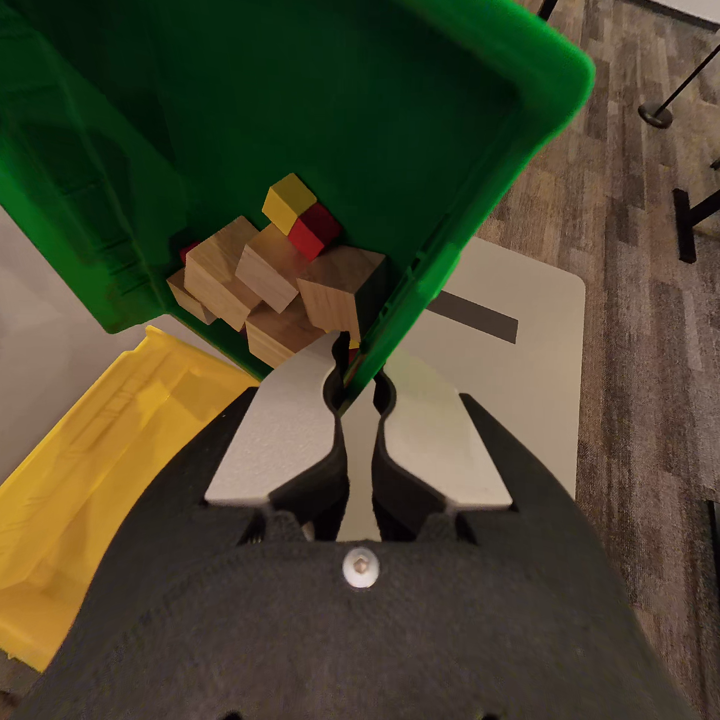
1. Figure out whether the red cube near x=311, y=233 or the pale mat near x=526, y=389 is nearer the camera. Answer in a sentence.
Looking at the pale mat near x=526, y=389 and the red cube near x=311, y=233, what sits nearer the lens is the red cube.
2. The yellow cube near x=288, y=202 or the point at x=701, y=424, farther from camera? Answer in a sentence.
Of the yellow cube near x=288, y=202 and the point at x=701, y=424, the more remote from the camera is the point at x=701, y=424.
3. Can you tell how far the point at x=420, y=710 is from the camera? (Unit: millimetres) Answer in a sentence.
The photo places the point at x=420, y=710 at a depth of 37 mm.
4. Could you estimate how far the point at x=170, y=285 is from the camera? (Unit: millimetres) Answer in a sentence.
From where the picture was taken, the point at x=170, y=285 is about 233 mm away.
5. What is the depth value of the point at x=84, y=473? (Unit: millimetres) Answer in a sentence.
The camera is separated from the point at x=84, y=473 by 329 mm.
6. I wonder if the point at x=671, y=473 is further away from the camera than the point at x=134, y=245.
Yep.
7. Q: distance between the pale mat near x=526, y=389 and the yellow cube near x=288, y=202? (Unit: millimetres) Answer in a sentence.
The estimated distance from the yellow cube near x=288, y=202 to the pale mat near x=526, y=389 is 452 mm.
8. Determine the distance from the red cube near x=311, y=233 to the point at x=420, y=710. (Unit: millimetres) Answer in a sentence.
The vector from the red cube near x=311, y=233 to the point at x=420, y=710 has a length of 164 mm.
